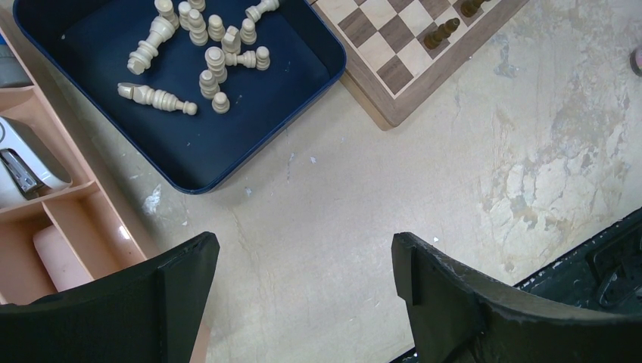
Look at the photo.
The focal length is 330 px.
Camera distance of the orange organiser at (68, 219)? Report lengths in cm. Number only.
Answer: 23.1
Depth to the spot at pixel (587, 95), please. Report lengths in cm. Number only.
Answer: 43.2
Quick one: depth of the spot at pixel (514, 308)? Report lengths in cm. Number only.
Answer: 6.5
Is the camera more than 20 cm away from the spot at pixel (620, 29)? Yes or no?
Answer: Yes
